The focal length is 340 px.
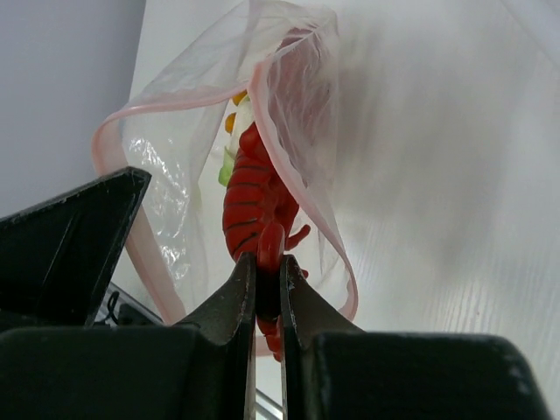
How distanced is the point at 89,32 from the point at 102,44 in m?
0.030

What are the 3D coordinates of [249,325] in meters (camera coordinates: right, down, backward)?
(-0.007, 0.025, -0.076)

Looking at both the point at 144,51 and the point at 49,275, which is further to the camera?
the point at 144,51

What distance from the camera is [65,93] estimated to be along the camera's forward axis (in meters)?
0.681

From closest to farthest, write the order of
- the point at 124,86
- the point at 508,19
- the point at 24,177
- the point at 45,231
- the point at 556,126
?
the point at 45,231, the point at 556,126, the point at 508,19, the point at 24,177, the point at 124,86

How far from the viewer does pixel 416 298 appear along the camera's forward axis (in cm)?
31.0

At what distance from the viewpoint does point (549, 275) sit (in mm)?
251

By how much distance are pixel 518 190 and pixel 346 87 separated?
20.0 cm

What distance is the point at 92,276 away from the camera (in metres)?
0.164

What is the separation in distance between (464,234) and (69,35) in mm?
777

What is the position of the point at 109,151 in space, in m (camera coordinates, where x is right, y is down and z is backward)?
(-0.086, -0.031, -0.172)

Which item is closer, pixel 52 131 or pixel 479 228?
pixel 479 228

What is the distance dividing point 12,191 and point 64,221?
0.641 m

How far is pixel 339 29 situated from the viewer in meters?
0.391

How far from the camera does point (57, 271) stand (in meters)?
0.157

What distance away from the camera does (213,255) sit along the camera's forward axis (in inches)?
19.56

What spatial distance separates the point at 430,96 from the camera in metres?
0.318
